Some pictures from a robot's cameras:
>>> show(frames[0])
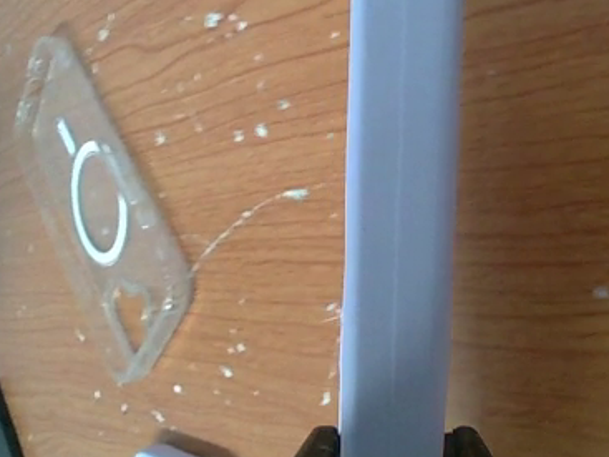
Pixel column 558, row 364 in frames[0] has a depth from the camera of 5.4 in.
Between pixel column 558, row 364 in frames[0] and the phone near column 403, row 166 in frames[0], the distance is 3.6 in.
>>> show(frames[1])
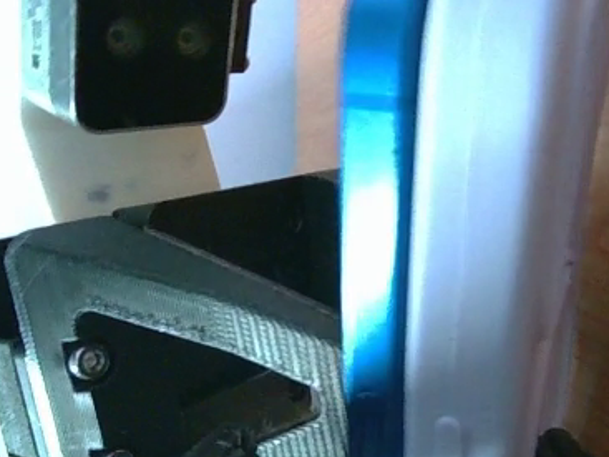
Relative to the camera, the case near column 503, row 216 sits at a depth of 2.4 in.
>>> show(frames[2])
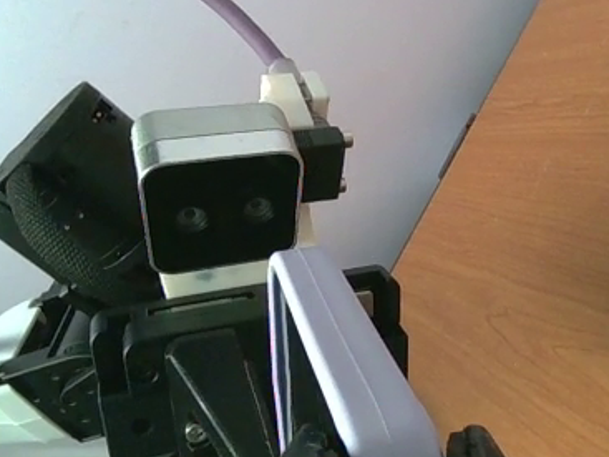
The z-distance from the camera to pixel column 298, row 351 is 4.7 in.
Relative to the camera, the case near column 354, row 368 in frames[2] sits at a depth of 3.8 in.
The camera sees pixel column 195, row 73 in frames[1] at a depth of 6.5 in.
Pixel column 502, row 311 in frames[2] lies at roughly 19.3 in from the camera.
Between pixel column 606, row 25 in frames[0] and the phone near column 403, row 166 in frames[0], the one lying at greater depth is pixel column 606, row 25 in frames[0].
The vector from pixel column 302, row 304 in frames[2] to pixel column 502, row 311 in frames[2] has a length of 16.1 in.
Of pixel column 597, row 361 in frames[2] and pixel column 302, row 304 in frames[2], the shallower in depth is pixel column 302, row 304 in frames[2].
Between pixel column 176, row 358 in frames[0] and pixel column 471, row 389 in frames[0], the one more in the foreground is pixel column 471, row 389 in frames[0].
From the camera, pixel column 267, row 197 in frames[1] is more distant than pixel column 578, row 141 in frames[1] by 4.5 in.
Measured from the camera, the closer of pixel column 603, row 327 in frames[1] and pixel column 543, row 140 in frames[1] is pixel column 543, row 140 in frames[1].
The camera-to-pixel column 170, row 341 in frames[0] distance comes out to 10.8 in.
